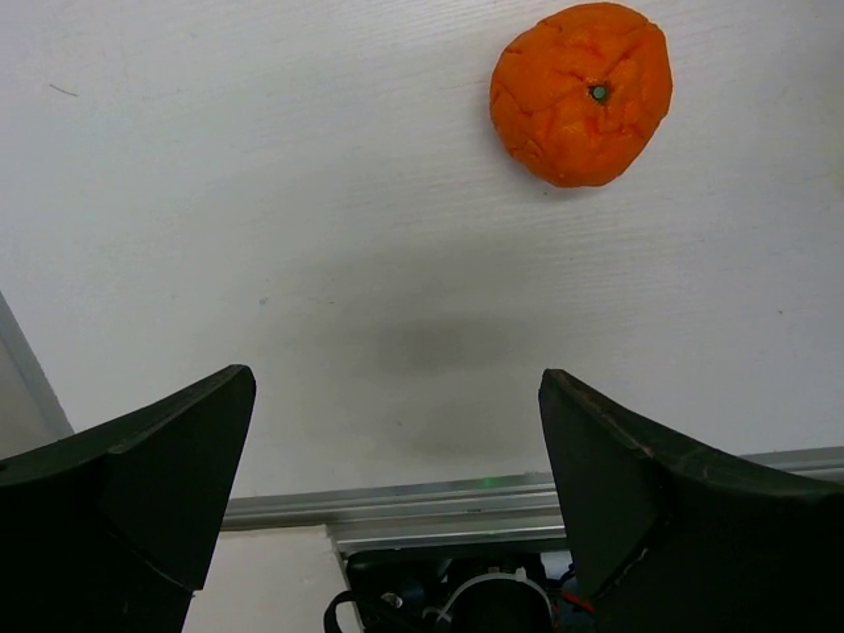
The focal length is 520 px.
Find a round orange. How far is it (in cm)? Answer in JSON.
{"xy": [582, 82], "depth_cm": 17.0}
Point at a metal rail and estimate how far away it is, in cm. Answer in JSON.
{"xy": [493, 508], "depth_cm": 32.8}
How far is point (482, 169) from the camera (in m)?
0.244
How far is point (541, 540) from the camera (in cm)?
33.1
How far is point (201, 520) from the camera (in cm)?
11.6
